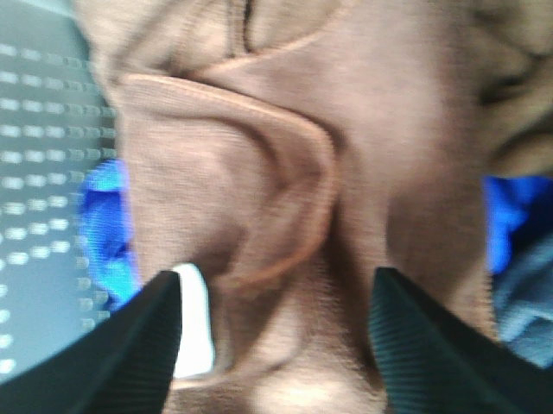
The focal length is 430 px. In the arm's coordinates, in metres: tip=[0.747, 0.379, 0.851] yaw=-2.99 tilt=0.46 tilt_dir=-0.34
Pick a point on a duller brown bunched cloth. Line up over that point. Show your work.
Duller brown bunched cloth: at (518, 95)
Going straight down, the gripper lands at: (294, 281)
Gap right in the picture ≈ 0.060 m
Gap up in the picture ≈ 0.059 m
Picture right, in the arm's axes = (cos(yaw), sin(yaw)) = (cos(-2.99), sin(-2.99)) = (-0.989, -0.151)
Picture up, in the arm's axes = (-sin(yaw), cos(yaw)) = (0.151, -0.989)
Move = gap right · picture right + gap up · picture up = 0.060 · (-0.989, -0.151) + 0.059 · (0.151, -0.989) = (-0.050, -0.067) m
Goal = tip + move = (0.747, 0.379) + (-0.050, -0.067) = (0.697, 0.312) m
Length of the move = √((-0.050)² + (-0.067)²) = 0.084 m
Already lined up (within 0.02 m)? 0.084 ≥ 0.02, so no
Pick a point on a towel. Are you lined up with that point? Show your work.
Towel: at (260, 172)
Going straight down, the gripper lands at: (294, 281)
Gap right in the picture ≈ -0.020 m
Gap up in the picture ≈ 0.031 m
Picture right, in the arm's axes = (cos(yaw), sin(yaw)) = (cos(-2.99), sin(-2.99)) = (-0.989, -0.151)
Picture up, in the arm's axes = (-sin(yaw), cos(yaw)) = (0.151, -0.989)
Move = gap right · picture right + gap up · picture up = -0.020 · (-0.989, -0.151) + 0.031 · (0.151, -0.989) = (0.024, -0.028) m
Goal = tip + move = (0.747, 0.379) + (0.024, -0.028) = (0.771, 0.351) m
Length of the move = √(0.024² + (-0.028)²) = 0.037 m
Lined up (within 0.02 m)? 0.037 ≥ 0.02, so no
